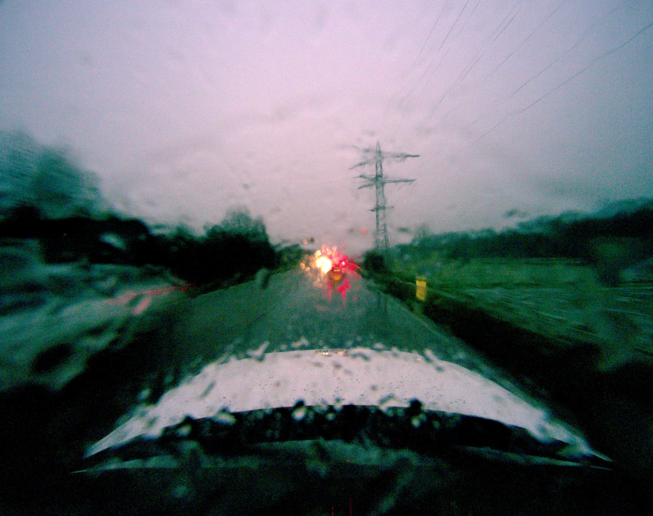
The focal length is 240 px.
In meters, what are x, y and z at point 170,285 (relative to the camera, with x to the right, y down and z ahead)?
(-2.94, 0.52, 4.47)

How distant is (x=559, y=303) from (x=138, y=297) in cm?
2339

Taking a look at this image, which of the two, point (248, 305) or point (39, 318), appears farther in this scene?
point (248, 305)

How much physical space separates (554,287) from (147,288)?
33364mm

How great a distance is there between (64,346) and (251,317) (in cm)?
397

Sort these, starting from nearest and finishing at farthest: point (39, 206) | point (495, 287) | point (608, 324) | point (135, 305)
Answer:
point (135, 305) < point (39, 206) < point (608, 324) < point (495, 287)

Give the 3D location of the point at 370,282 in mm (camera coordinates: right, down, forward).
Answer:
(2478, 1607, 15486)

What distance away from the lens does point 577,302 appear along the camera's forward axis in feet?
55.7

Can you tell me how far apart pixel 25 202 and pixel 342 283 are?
17581mm

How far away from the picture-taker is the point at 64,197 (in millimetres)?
10519

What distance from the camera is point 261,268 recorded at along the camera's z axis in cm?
3274

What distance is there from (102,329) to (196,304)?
7.00ft

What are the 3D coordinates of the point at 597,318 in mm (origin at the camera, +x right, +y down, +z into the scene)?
(14510, 3302, 13305)

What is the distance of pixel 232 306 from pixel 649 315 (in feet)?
68.8

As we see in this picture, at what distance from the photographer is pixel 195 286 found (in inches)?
201

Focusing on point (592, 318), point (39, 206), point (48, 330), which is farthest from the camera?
point (592, 318)

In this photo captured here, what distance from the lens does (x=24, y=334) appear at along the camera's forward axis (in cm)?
227

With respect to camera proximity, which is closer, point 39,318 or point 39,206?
point 39,318

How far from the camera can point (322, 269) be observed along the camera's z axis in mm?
19688

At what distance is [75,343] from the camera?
270cm

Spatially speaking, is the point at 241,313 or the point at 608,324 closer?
the point at 241,313

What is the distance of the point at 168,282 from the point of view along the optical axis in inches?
176

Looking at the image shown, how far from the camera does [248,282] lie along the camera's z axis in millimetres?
16214
